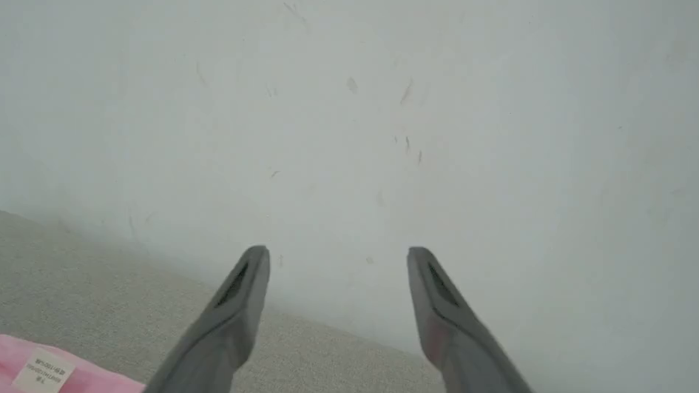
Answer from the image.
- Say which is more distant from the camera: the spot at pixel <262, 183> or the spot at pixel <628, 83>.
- The spot at pixel <262, 183>
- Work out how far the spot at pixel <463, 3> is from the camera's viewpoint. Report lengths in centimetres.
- 39.8 cm
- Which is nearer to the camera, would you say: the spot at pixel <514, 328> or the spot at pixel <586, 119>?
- The spot at pixel <586, 119>
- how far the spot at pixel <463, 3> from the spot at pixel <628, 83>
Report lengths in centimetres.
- 18.0 cm
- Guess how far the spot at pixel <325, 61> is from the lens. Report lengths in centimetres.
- 44.7 cm
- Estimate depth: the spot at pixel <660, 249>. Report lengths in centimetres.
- 38.4 cm
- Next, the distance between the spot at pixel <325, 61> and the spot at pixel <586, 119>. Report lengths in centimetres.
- 28.8 cm
